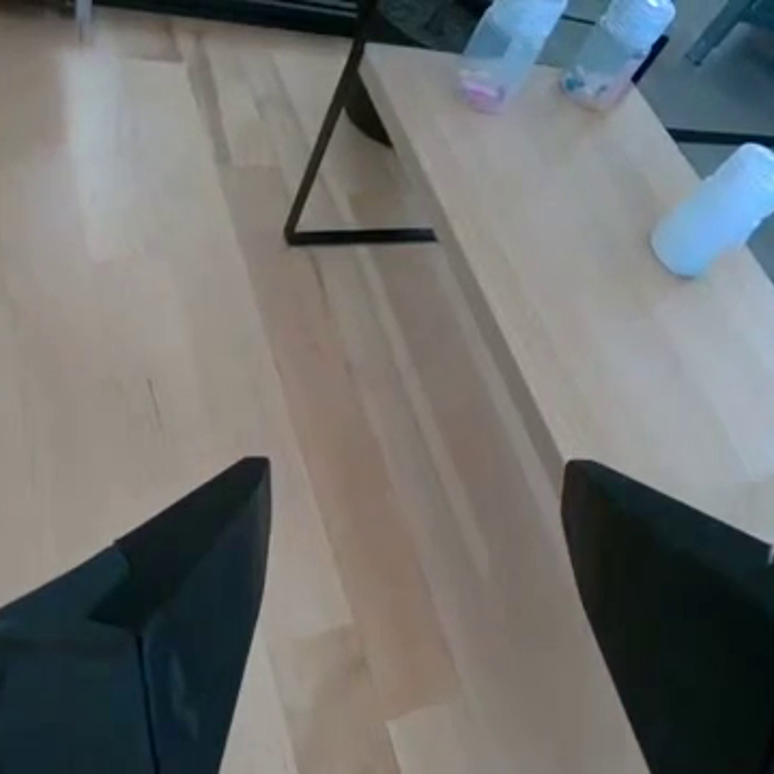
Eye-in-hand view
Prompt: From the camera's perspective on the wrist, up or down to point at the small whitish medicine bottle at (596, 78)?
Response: Up.

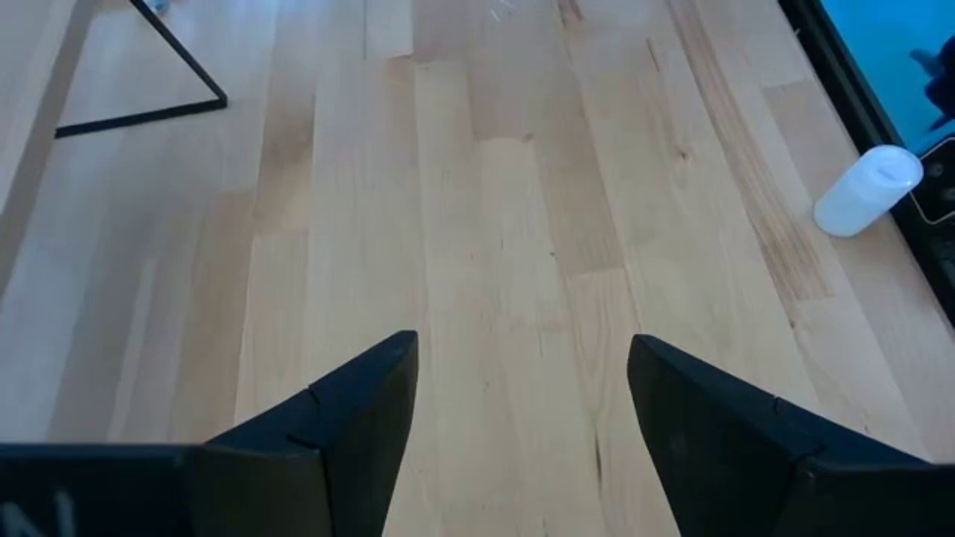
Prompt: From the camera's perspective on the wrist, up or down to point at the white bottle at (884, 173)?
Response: Up.

